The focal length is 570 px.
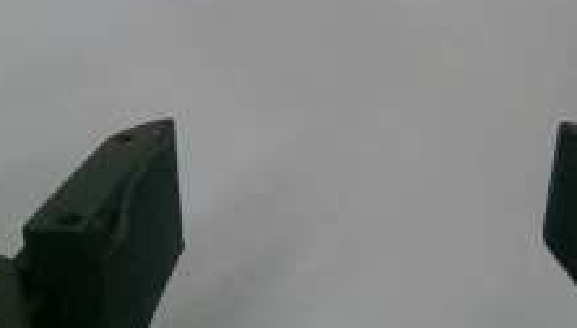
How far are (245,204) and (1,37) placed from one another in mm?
89

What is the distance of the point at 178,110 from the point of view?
17.7 cm

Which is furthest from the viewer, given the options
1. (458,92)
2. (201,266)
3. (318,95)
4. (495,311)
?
(458,92)

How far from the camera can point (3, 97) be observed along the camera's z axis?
161 millimetres

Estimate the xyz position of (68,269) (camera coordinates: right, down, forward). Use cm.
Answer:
(-2.6, 1.2, 6.8)

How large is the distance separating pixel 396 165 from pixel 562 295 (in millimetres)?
70

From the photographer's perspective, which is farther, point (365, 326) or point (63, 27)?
point (63, 27)

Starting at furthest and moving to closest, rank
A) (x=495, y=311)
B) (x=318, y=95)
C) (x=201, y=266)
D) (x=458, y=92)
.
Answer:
(x=458, y=92), (x=318, y=95), (x=495, y=311), (x=201, y=266)

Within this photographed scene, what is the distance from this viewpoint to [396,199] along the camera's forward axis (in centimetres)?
18.5

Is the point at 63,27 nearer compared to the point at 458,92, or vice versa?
the point at 63,27

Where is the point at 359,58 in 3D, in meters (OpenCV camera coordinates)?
(0.028, -0.041, 0.216)

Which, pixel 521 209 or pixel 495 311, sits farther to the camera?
pixel 521 209

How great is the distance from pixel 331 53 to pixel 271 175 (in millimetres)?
63

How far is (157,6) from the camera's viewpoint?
198 mm

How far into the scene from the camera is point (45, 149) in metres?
0.157

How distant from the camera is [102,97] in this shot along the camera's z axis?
172 mm

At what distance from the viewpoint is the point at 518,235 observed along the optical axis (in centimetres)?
19.4

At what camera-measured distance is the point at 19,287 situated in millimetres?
65

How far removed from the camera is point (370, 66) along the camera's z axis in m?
0.215

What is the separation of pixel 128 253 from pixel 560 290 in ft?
0.522

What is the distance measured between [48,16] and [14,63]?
0.87 inches

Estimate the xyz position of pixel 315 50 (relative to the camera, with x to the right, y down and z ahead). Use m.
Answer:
(0.010, -0.043, 0.211)

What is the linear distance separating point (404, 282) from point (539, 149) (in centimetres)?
9.2
